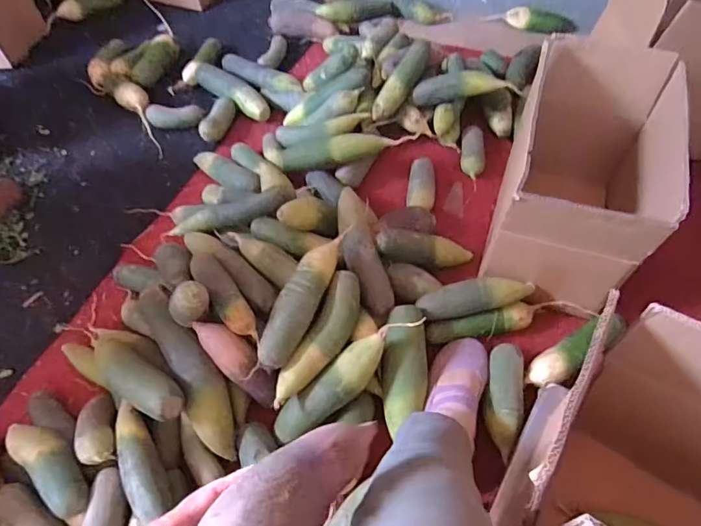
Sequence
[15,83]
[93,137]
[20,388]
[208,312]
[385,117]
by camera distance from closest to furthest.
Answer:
1. [208,312]
2. [20,388]
3. [385,117]
4. [93,137]
5. [15,83]

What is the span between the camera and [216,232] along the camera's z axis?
870mm

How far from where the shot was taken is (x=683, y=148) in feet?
2.130

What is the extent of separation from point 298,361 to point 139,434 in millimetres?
239

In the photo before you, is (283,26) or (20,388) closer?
(20,388)

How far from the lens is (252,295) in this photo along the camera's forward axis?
74.7cm

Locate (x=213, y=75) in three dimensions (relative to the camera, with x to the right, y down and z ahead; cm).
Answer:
(-33.9, -46.5, 121.1)

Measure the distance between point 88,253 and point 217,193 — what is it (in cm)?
30.0

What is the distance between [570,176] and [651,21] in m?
0.287

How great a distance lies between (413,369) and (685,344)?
0.365 metres

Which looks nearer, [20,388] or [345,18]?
[20,388]

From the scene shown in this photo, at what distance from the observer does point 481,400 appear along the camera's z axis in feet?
2.440

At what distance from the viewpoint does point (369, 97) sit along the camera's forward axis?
1.061 m

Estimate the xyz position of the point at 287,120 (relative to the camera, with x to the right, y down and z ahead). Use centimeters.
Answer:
(-14.4, -32.4, 110.9)

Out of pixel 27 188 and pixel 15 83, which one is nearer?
pixel 27 188

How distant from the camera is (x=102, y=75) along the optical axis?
3.996ft

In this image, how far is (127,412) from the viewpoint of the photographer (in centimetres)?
69.6

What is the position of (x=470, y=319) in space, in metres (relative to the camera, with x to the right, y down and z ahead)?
(0.192, 0.090, 0.783)

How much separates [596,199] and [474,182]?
0.777 feet

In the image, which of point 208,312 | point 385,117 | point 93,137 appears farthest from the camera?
point 93,137

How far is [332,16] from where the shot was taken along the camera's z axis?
1289 mm

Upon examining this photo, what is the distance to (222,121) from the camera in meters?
1.129

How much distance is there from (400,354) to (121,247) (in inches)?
23.95
